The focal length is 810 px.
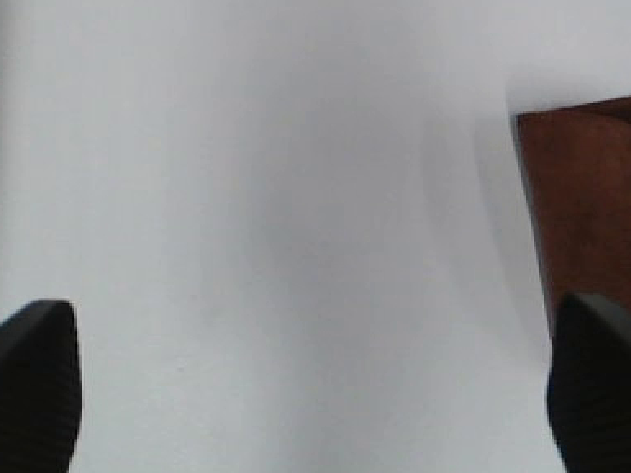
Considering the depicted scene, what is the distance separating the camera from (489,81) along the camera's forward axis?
0.378 metres

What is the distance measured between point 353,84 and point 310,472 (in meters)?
0.175

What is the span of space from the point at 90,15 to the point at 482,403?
0.828 feet

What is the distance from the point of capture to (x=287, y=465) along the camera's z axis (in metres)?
0.370

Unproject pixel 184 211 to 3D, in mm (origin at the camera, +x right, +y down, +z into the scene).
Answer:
(-60, -11, 370)

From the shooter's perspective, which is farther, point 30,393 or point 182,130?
point 182,130

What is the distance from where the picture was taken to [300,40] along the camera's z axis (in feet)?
1.228

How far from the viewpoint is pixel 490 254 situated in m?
0.377

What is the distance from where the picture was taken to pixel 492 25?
37.8cm

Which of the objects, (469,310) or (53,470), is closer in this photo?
(53,470)

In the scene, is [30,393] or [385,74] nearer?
[30,393]

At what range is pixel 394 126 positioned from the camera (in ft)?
1.232

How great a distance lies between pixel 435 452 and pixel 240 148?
0.530 ft

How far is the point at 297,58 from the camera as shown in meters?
0.374

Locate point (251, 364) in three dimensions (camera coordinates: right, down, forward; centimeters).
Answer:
(-2.9, 5.6, 37.1)

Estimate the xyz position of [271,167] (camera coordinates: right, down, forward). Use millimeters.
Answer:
(-20, -32, 372)

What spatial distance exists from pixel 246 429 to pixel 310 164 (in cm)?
12.1

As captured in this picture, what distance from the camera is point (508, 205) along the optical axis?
377mm

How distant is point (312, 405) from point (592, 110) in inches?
7.32

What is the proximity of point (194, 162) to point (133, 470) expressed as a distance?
0.136 metres

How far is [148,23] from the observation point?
371 millimetres
